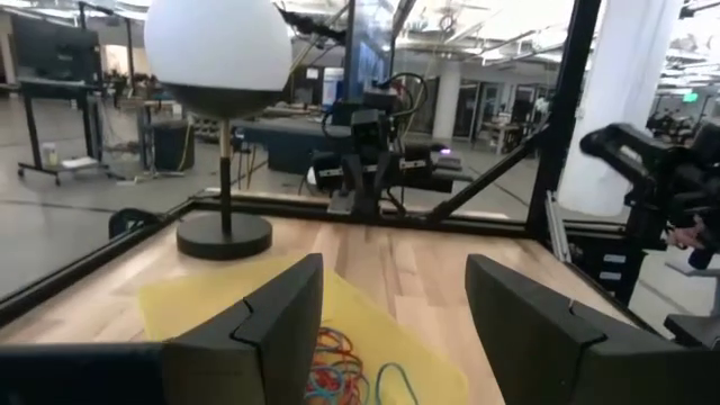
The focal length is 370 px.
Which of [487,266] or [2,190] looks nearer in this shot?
[487,266]

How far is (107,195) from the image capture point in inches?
103.91

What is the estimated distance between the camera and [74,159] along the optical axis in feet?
10.686

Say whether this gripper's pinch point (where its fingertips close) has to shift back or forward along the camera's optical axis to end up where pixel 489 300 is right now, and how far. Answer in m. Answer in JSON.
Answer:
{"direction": "back", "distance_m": 0.020}

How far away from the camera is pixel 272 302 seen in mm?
73

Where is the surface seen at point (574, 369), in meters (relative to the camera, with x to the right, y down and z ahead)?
(0.035, 0.027, 0.060)

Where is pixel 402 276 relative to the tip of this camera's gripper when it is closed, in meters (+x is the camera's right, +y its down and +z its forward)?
(0.036, 0.063, 0.321)

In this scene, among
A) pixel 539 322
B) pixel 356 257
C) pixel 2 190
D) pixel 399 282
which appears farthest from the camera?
pixel 2 190

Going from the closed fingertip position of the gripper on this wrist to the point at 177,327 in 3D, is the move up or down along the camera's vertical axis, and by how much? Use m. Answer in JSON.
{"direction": "down", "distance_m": 0.088}

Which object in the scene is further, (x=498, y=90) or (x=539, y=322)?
(x=498, y=90)

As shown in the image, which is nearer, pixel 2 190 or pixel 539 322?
pixel 539 322

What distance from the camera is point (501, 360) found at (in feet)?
0.279

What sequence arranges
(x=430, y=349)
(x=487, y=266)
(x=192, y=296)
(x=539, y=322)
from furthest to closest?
1. (x=192, y=296)
2. (x=430, y=349)
3. (x=487, y=266)
4. (x=539, y=322)

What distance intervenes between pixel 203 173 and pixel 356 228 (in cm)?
307.8

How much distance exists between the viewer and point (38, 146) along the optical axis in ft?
10.028

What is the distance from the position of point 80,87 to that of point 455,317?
398.7 centimetres

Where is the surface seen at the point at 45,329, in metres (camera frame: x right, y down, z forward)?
(-0.270, 0.104, 0.306)

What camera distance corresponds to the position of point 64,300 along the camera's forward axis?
0.340 meters

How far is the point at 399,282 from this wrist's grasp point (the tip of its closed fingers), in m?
0.317

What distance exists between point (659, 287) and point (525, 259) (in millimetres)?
2036

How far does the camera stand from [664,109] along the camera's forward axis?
3831 mm

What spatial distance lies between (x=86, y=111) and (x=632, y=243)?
406.0cm

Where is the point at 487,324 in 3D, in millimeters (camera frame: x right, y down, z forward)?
(31, 30, 91)

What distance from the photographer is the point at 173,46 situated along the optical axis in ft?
1.536

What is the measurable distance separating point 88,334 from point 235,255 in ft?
0.550

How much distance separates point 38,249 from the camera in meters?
1.911
